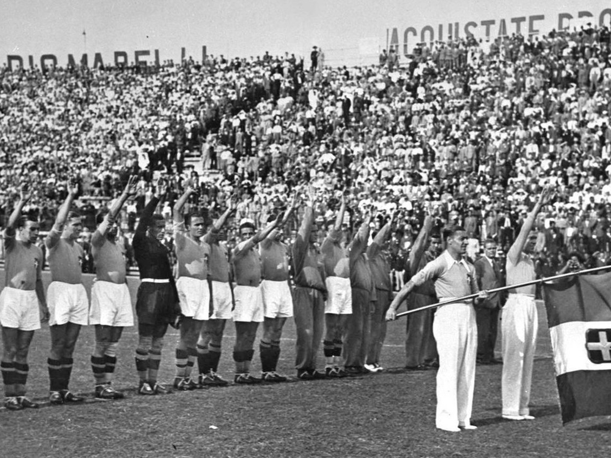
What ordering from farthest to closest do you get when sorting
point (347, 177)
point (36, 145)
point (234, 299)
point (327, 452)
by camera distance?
1. point (36, 145)
2. point (347, 177)
3. point (234, 299)
4. point (327, 452)

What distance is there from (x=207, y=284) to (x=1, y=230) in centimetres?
2631

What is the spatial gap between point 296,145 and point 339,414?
90.7 feet

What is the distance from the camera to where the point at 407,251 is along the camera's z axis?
27775 millimetres

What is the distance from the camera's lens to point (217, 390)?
42.2 ft

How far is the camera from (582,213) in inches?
1124

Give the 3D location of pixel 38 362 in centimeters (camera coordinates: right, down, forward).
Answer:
(-379, 190, 1547)

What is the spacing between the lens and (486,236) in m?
29.1

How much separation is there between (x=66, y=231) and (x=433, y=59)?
101 ft

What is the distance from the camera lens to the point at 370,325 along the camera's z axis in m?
15.5

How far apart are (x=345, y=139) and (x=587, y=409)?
28.2 metres

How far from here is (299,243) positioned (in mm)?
14384

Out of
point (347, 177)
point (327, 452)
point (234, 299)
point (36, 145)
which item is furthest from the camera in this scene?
point (36, 145)

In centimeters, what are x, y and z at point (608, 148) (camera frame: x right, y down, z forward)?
(857, -229, 3124)

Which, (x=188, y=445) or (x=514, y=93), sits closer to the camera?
(x=188, y=445)

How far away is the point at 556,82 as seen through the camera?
35986 millimetres

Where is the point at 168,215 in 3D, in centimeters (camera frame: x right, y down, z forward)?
(-435, -44, 3467)

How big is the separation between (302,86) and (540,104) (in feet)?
38.0

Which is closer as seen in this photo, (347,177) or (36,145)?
(347,177)

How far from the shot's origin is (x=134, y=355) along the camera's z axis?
55.4 ft

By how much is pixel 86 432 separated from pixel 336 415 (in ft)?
8.56

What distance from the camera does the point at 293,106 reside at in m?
41.3

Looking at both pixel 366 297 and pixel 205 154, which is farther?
pixel 205 154
